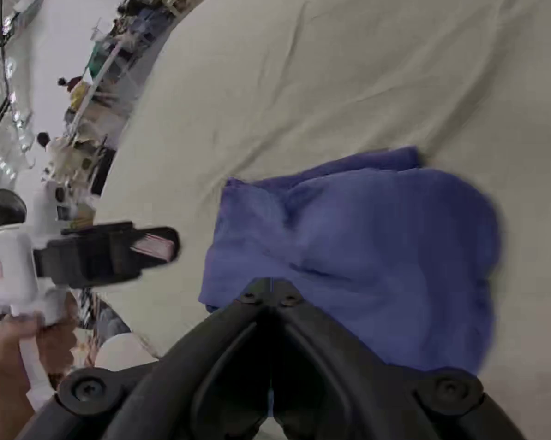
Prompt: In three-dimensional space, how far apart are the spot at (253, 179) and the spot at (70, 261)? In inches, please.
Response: 9.8in

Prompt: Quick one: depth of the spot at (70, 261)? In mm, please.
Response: 164mm

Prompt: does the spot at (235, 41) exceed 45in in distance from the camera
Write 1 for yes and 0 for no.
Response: 0

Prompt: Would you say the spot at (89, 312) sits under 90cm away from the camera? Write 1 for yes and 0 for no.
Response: 0

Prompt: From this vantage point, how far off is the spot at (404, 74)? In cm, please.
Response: 23.8cm

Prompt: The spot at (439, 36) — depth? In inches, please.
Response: 8.4in

